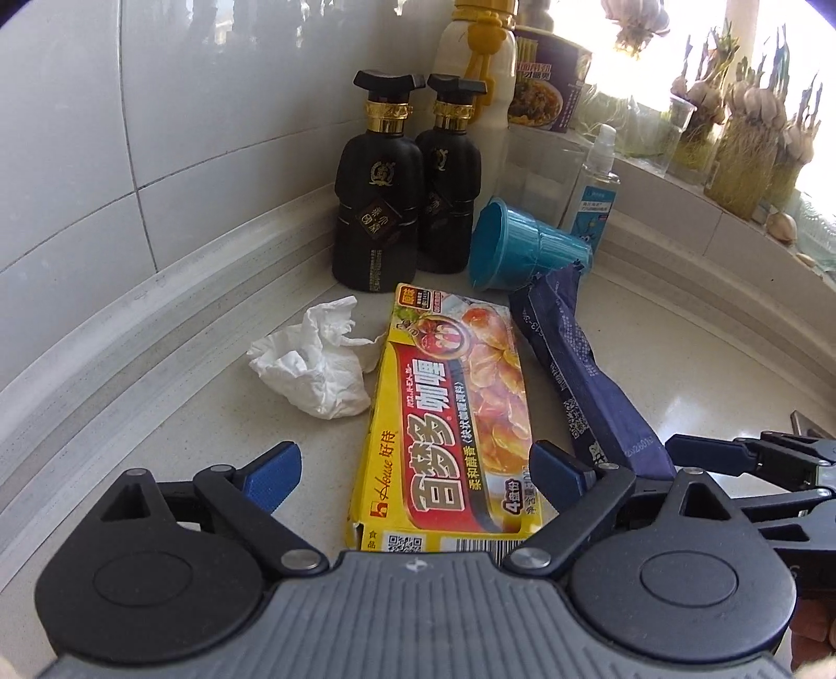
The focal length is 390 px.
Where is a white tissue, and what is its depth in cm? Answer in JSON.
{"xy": [309, 361], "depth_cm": 17.9}
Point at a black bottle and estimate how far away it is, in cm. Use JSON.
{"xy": [379, 187], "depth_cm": 21.2}
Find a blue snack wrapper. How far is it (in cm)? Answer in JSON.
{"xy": [599, 420], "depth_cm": 16.3}
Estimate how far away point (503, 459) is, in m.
0.161
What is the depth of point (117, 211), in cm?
12.8
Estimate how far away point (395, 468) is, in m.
0.151
